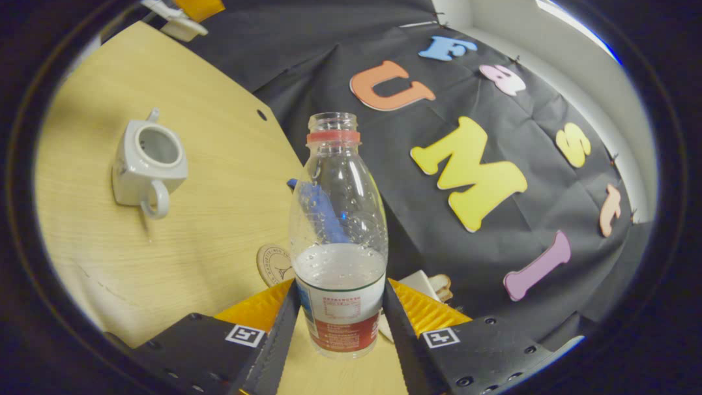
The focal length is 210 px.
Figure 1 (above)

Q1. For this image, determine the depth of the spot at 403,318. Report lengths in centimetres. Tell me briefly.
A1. That's 8.8 cm.

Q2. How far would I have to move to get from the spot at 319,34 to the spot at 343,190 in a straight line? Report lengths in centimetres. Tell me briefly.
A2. Around 108.3 cm, point to point.

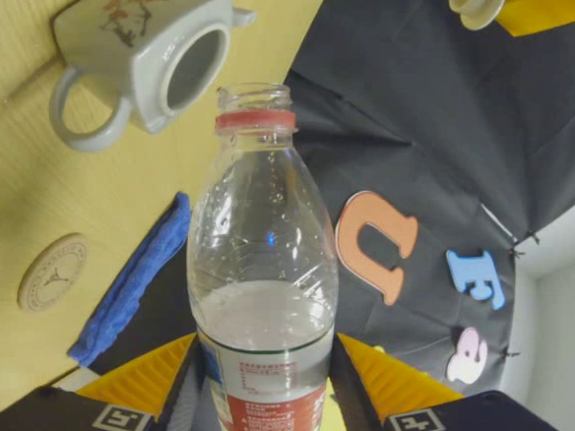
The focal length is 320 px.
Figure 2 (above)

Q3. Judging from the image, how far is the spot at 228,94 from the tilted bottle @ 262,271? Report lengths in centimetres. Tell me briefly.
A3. My estimate is 7.1 cm.

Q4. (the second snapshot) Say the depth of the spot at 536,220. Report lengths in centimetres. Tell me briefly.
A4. The camera is 117.9 cm from the spot at 536,220.

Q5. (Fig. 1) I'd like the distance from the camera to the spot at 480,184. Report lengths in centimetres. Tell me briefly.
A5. Estimated at 56.9 cm.

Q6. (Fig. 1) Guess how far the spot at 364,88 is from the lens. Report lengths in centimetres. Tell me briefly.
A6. That's 71.8 cm.

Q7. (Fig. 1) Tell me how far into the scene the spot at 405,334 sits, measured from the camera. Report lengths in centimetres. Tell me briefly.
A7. I'd estimate 7.5 cm.

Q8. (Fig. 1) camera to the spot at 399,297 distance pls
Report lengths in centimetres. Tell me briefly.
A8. Looks like 11.1 cm.

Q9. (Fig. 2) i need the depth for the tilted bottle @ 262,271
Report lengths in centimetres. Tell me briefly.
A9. The tilted bottle @ 262,271 sits about 9.8 cm away.

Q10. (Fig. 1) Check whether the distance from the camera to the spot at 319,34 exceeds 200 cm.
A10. no

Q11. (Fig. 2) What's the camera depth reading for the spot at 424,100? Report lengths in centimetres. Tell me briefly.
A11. Roughly 92.1 cm.

